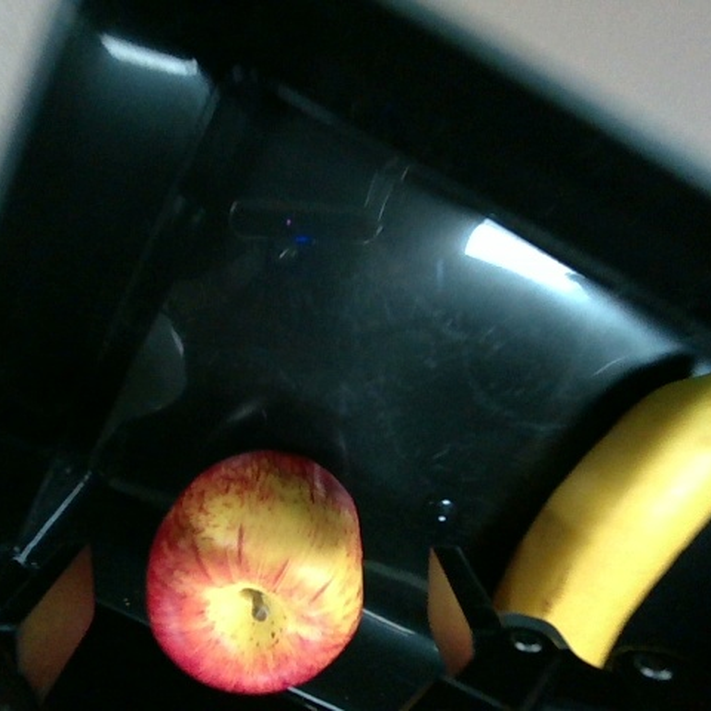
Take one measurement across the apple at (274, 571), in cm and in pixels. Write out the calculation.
Real size ≈ 6.7 cm
Endpoints: (147, 571), (362, 571)
Apparent size = 362 − 147 = 215 px
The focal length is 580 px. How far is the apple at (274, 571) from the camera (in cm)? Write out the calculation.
Depth = focal length × real size / apparent size = 580 × 6.7 / 215 = 18.1 cm
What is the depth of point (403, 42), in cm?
11.4
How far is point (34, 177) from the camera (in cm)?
12.5
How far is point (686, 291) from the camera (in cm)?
18.2
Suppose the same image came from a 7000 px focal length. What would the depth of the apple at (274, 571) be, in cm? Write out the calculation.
Depth = focal length × real size / apparent size = 7000 × 6.7 / 215 = 218.1 cm
